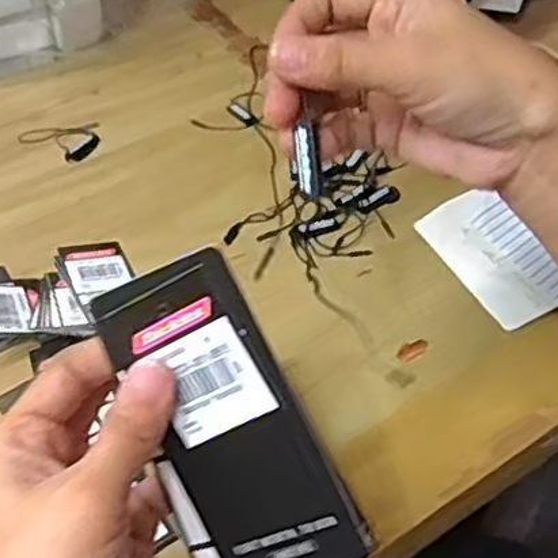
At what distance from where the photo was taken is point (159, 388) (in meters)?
0.254

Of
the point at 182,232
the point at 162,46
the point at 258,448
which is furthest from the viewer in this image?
the point at 162,46

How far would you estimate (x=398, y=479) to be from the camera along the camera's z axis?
376 millimetres

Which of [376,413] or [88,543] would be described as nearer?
[88,543]

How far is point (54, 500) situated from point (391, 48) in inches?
6.92

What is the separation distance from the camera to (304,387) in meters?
0.411

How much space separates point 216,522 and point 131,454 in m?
0.046

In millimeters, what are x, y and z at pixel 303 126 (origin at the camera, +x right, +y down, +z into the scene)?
(9, -54, 288)

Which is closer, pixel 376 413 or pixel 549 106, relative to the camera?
pixel 549 106

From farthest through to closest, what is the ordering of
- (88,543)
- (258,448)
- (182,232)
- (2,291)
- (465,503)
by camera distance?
(182,232), (2,291), (465,503), (258,448), (88,543)

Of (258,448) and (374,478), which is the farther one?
(374,478)

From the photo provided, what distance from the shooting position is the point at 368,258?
483mm

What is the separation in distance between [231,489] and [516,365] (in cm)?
20.2

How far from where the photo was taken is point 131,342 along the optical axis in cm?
25.8

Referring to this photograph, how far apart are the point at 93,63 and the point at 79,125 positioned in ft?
0.300

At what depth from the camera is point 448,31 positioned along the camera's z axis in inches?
10.61

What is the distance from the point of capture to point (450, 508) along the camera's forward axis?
0.371 m

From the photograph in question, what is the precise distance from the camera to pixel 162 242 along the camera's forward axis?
1.694 feet

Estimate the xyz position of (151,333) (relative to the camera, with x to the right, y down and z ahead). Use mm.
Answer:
(-40, 17, 256)

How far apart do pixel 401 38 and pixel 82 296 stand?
265 millimetres

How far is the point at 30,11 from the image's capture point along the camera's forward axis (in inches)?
25.34

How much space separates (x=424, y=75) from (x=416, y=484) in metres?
0.192

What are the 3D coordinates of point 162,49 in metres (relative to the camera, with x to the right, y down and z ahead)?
(-0.098, -0.193, 0.678)
